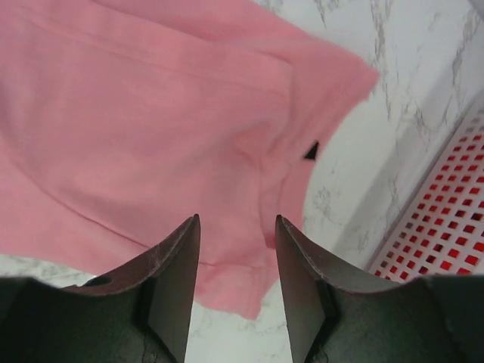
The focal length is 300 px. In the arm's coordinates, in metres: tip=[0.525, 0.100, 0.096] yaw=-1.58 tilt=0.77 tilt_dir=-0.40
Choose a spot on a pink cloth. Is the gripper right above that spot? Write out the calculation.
Pink cloth: at (152, 113)
Spot straight below the gripper: (202, 194)
Error right in the picture ≈ -0.033 m
Error up in the picture ≈ 0.059 m
Picture right, in the arm's axes = (cos(yaw), sin(yaw)) = (cos(-1.58), sin(-1.58)) = (-0.009, -1.000)
Picture up, in the arm's axes = (-sin(yaw), cos(yaw)) = (1.000, -0.009)
Move = error right * picture right + error up * picture up = -0.033 * (-0.009, -1.000) + 0.059 * (1.000, -0.009) = (0.059, 0.032) m
Target = tip + move = (0.525, 0.100) + (0.059, 0.032) = (0.584, 0.132) m
Length of the move = sqrt(0.059^2 + 0.032^2) = 0.067 m
Lined up (within 0.02 m)? 0.067 >= 0.02, so no
